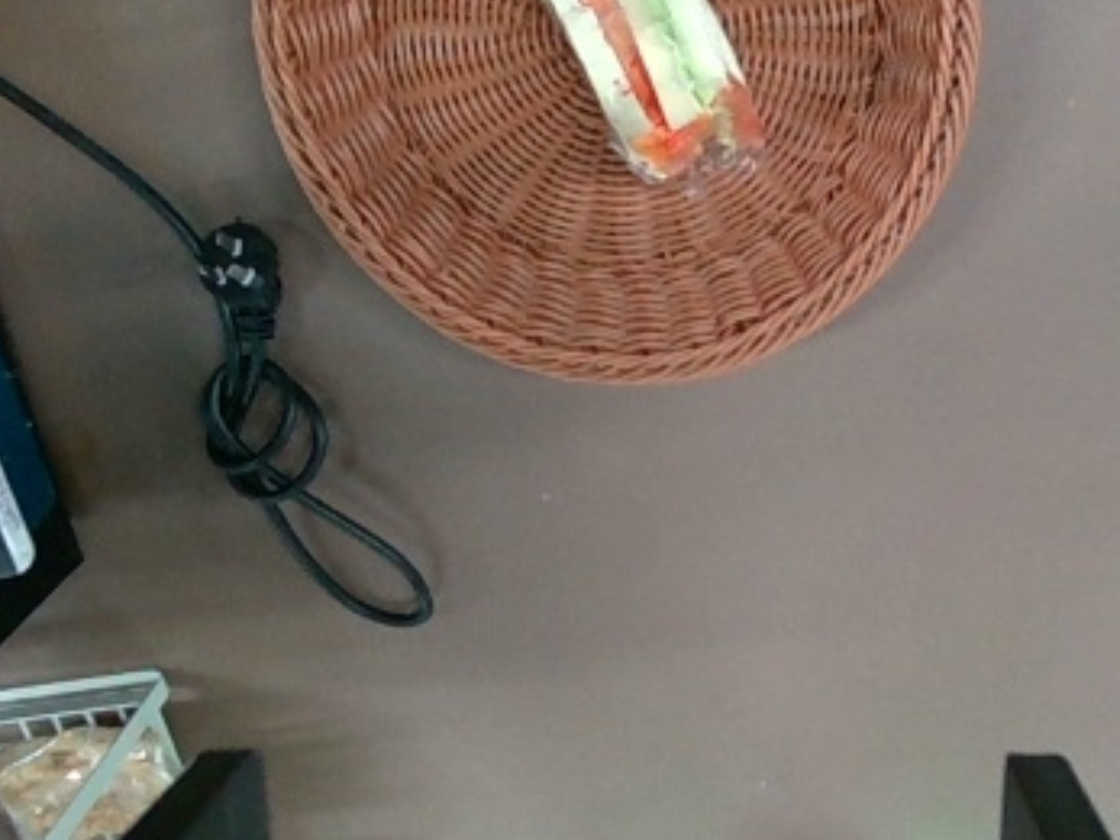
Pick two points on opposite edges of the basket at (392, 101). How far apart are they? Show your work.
Actual size ~ 28.8 cm
Opposite edges: (253, 9), (976, 9)
Apparent size = 976 - 253 = 723 px
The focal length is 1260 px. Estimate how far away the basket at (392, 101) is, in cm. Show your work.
Depth = focal length * actual size / apparent size = 1260 * 28.8 / 723 = 50.2 cm
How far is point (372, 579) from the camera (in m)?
0.662
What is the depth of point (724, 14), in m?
0.529
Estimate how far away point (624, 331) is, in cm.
56.3
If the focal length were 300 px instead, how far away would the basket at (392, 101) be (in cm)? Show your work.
Depth = focal length * actual size / apparent size = 300 * 28.8 / 723 = 12.0 cm
